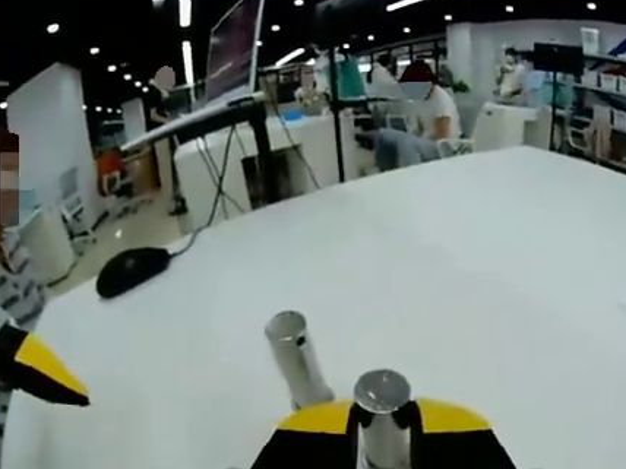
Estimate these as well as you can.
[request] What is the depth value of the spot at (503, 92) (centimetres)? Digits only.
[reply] 346.6
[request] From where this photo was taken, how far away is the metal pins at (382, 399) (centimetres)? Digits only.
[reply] 9.7
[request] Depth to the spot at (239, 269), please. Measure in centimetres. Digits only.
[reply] 32.3
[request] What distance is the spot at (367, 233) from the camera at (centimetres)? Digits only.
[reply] 34.9
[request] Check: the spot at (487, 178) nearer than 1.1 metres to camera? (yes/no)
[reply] Yes.
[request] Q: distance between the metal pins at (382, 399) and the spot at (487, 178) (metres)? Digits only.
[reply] 0.498
